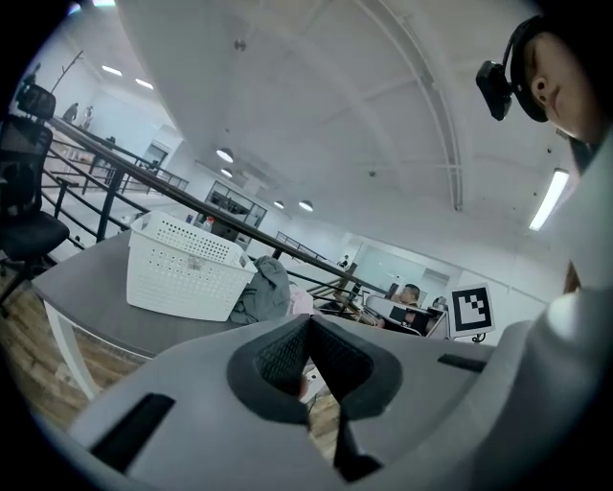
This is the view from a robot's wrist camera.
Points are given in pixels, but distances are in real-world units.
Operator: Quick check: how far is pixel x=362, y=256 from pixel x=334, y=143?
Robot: ~4.28 m
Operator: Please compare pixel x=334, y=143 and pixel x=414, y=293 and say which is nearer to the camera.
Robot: pixel x=414, y=293
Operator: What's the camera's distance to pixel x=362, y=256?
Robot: ~5.73 m
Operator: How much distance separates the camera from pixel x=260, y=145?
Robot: ~4.11 m
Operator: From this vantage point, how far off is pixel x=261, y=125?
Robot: ~3.23 m
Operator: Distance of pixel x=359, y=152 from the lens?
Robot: ~3.05 m
